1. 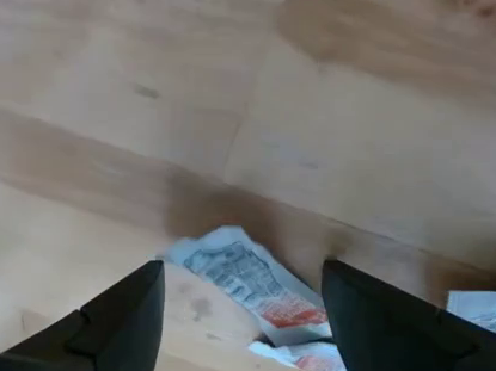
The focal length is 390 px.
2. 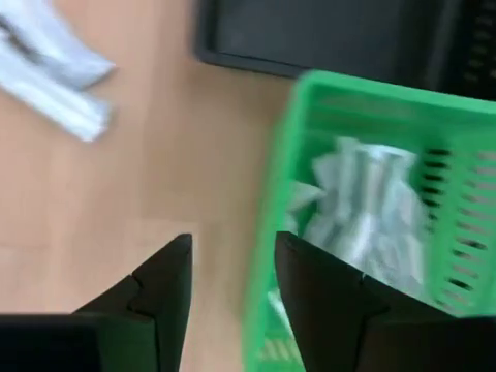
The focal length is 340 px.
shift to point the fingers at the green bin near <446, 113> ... 0.09 m right, 0.04 m up
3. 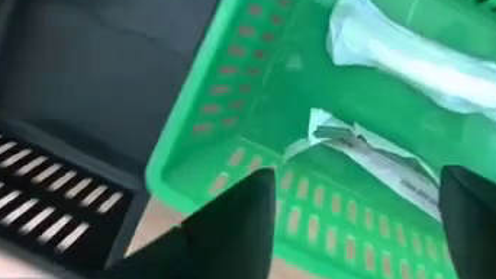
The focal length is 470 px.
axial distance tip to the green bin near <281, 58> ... 0.08 m
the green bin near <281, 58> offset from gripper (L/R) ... 0.02 m left
